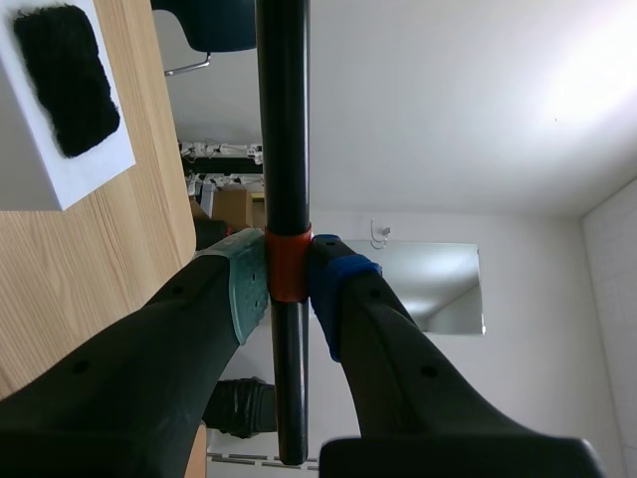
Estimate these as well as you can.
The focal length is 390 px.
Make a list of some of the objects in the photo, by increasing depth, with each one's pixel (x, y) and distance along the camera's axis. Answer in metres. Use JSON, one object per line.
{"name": "black fuzzy pad", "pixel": [59, 46], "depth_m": 0.269}
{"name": "white box", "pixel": [35, 174], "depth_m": 0.271}
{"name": "dark blue chair", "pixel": [209, 27], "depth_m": 0.882}
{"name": "cardboard box", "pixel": [197, 211], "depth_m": 2.294}
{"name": "cardboard box", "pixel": [234, 207], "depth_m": 2.424}
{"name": "cardboard box", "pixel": [258, 207], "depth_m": 2.549}

